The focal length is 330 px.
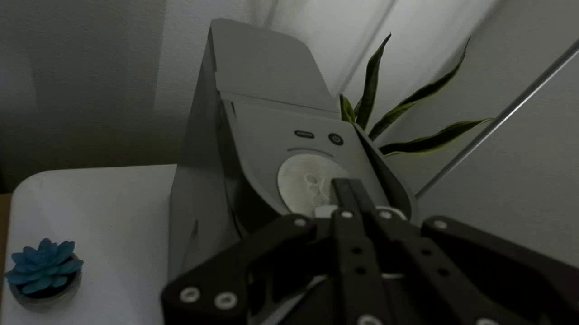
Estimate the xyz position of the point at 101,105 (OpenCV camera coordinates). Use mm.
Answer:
(-378, -117, 668)

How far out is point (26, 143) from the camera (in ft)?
2.183

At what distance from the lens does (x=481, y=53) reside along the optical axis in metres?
0.885

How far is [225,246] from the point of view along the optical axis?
214 mm

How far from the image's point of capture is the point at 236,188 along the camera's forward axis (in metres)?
0.199

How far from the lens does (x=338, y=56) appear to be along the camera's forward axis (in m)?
0.793

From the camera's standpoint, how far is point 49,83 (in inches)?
23.43

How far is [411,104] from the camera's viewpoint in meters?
0.480

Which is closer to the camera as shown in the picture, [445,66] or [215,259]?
[215,259]

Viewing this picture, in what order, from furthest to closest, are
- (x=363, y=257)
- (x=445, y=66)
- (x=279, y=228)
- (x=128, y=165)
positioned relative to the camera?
(x=445, y=66) > (x=128, y=165) > (x=279, y=228) > (x=363, y=257)

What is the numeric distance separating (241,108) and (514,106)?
53.2cm

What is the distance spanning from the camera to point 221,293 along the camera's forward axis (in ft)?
0.284

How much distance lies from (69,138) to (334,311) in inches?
30.64

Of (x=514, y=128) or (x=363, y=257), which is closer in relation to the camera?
(x=363, y=257)

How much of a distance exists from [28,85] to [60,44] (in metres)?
0.103

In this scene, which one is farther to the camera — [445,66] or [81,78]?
[445,66]

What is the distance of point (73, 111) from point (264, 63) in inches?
21.23

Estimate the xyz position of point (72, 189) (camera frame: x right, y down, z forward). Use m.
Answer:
(-0.303, 0.036, 0.463)

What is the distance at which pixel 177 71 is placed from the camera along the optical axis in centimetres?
67.1

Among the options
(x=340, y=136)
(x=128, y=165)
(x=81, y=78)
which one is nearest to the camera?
(x=340, y=136)

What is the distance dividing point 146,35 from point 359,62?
49.3cm

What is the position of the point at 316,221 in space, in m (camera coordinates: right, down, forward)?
(0.011, 0.023, 0.129)

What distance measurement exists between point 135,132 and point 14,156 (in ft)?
0.761
